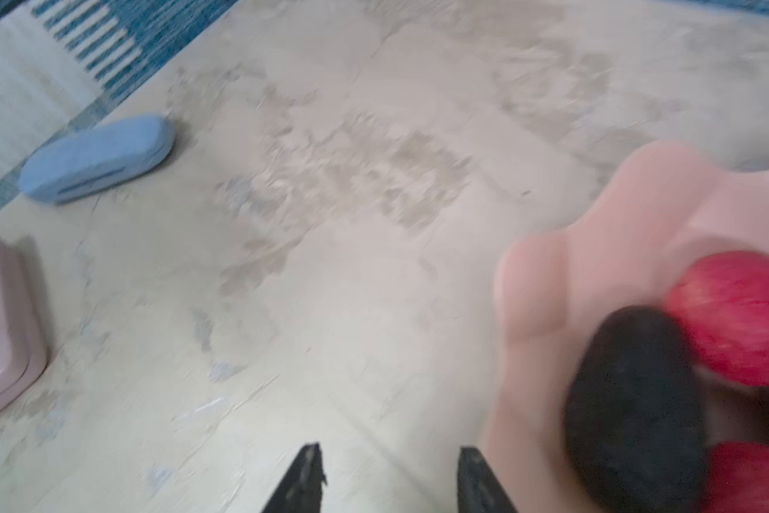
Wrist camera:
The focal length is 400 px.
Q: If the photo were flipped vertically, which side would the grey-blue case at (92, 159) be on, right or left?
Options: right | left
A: left
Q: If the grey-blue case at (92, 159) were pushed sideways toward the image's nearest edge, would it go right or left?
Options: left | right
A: left
